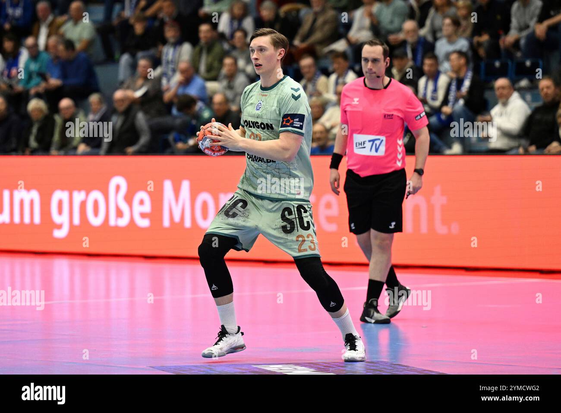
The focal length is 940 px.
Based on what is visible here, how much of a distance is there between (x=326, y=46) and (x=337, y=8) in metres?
1.06

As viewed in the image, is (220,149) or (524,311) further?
(524,311)

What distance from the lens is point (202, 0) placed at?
1920cm

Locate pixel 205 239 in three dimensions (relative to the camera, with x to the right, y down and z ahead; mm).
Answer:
(-528, 234, 6559)

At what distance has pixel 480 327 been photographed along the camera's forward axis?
8.12 metres

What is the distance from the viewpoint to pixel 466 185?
478 inches

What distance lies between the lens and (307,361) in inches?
256

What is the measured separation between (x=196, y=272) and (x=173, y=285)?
1.30m

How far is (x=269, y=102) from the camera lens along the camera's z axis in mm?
6516

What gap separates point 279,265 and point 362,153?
4789mm

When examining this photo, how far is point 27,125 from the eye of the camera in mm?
17500

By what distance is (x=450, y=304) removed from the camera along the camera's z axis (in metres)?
9.53

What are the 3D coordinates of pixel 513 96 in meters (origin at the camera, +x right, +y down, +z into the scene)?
(3.35, -1.58, 13.45)

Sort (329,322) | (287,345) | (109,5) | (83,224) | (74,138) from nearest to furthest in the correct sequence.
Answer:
(287,345), (329,322), (83,224), (74,138), (109,5)

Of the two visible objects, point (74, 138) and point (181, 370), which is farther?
point (74, 138)

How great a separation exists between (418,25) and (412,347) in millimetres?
9847

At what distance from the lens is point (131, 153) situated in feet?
50.6

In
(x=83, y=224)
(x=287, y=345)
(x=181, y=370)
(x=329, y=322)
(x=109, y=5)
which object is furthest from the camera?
(x=109, y=5)

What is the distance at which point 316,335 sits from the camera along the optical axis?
25.6 ft

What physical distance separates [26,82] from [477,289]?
11.9 metres

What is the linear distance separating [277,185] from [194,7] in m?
12.9

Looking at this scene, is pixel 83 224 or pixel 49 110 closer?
pixel 83 224

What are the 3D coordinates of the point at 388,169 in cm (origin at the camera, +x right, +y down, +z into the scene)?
(98, -33, 851)
